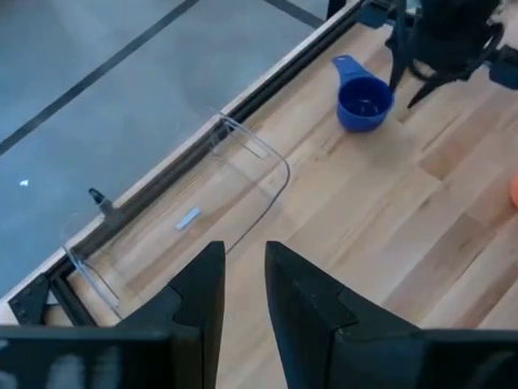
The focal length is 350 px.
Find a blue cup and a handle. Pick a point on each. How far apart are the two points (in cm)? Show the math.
Blue cup: at (367, 96), depth ≈ 51.6 cm
Handle: at (350, 69), depth ≈ 52.1 cm
Difference across the image ≈ 4.8 cm
Depth difference = 52.1 − 51.6 = 0.5 cm
Straight-line distance = √(difference across the image² + depth difference²) = √(4.8² + 0.5²) = 4.8 cm
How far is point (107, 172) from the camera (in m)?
1.636
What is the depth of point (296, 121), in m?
0.549
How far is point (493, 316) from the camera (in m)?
0.397
